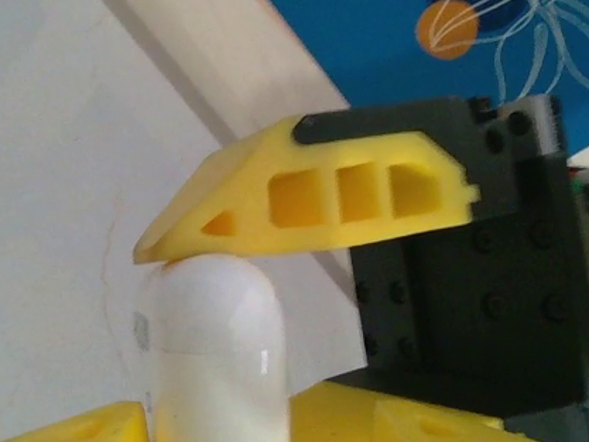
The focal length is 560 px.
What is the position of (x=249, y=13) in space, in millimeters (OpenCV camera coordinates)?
(-54, -243, 647)

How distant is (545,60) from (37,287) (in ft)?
1.731

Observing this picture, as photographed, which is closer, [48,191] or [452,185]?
[452,185]

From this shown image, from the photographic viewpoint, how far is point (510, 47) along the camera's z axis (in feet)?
1.932

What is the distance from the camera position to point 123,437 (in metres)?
0.078

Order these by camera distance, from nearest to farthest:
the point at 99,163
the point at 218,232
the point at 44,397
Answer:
the point at 218,232 → the point at 44,397 → the point at 99,163

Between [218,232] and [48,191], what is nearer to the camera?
[218,232]

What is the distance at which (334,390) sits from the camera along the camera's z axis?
0.140m

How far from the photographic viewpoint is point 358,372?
157mm

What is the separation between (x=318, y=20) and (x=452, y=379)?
1.820 ft

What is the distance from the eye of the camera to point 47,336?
1.156 feet

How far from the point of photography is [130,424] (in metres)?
0.080

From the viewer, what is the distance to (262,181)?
0.332ft

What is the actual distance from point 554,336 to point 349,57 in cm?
55.6

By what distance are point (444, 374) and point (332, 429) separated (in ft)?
0.146

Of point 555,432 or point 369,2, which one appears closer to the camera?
point 555,432

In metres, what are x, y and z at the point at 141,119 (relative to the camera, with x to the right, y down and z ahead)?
(-0.155, -0.103, 0.551)

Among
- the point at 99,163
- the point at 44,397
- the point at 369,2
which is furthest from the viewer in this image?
the point at 369,2

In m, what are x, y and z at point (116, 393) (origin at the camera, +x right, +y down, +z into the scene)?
(-0.122, 0.118, 0.371)

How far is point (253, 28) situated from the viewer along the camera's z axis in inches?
25.66

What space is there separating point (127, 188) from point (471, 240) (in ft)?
1.305

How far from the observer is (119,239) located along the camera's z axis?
446 millimetres

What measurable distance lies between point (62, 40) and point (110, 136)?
11.3 cm
